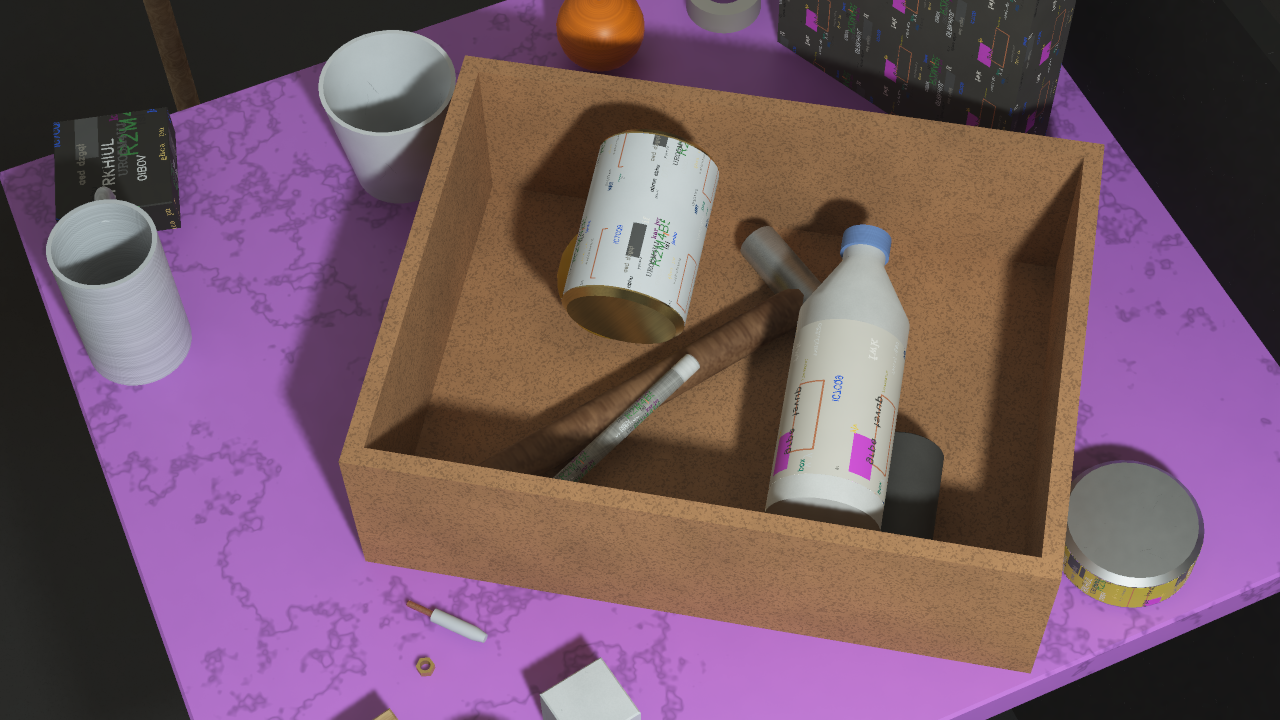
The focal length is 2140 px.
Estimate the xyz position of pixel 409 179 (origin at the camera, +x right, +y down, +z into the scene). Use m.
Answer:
(-0.152, -0.119, 1.409)

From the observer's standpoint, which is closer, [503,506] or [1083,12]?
[503,506]

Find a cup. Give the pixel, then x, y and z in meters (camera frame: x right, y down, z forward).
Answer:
[389,100], at (-0.169, -0.175, 1.443)

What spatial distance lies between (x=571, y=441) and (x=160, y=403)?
267 mm

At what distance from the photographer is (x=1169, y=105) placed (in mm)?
1367

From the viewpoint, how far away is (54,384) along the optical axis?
7.646ft

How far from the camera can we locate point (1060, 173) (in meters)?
1.314

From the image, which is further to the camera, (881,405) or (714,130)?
(714,130)

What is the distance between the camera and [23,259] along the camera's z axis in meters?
2.422

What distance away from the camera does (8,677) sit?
7.034 feet

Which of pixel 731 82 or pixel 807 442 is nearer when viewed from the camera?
pixel 807 442

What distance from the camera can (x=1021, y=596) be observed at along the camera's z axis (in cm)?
116.7

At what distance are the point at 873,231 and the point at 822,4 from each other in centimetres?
21.0

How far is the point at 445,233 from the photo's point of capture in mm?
1318

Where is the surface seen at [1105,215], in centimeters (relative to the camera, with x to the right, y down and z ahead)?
(30.9, -9.6, 142.1)

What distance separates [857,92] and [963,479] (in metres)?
0.311

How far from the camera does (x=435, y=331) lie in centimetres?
133.3

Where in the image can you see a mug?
(129, 310)

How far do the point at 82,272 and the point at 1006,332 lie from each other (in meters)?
0.585
